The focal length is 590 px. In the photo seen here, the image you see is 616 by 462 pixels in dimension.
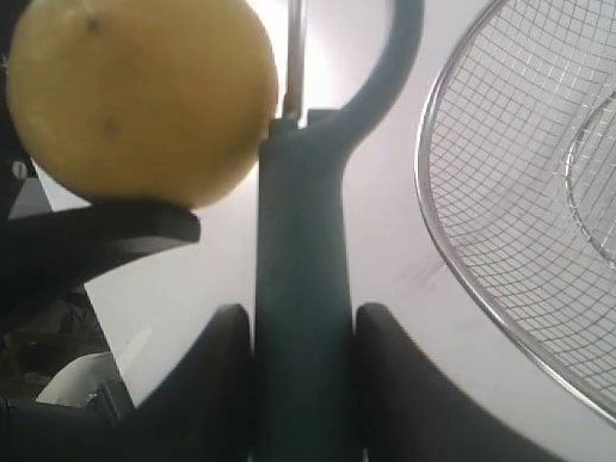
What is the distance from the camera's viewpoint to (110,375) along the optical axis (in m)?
0.53

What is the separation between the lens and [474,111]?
13.03 inches

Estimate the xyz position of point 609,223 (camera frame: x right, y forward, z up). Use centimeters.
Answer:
(14.0, 27.9, 0.4)

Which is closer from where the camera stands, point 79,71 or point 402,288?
point 79,71

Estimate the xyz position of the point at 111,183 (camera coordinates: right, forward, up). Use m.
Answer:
(-0.040, 0.118, 0.010)

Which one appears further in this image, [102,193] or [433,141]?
[433,141]

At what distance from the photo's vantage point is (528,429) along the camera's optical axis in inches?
10.94

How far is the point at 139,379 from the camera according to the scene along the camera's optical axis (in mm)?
509

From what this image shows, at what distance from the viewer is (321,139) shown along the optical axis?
0.367 ft

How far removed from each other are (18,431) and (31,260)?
0.36m

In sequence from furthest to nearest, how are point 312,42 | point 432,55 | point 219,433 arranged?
1. point 312,42
2. point 432,55
3. point 219,433

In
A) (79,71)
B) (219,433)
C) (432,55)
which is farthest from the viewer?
(432,55)

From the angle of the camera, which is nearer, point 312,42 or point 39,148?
point 39,148

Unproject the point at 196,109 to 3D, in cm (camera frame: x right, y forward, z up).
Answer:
(-2.2, 11.4, 2.4)

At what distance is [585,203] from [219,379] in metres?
0.25

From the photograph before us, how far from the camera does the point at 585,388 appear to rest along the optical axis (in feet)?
0.67

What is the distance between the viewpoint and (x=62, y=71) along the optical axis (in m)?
0.11

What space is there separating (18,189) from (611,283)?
0.805ft

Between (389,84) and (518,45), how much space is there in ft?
0.79

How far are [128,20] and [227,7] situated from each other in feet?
0.07

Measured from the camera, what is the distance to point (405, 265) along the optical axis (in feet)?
1.17

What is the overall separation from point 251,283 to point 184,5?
13.74 inches

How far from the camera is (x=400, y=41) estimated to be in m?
0.12
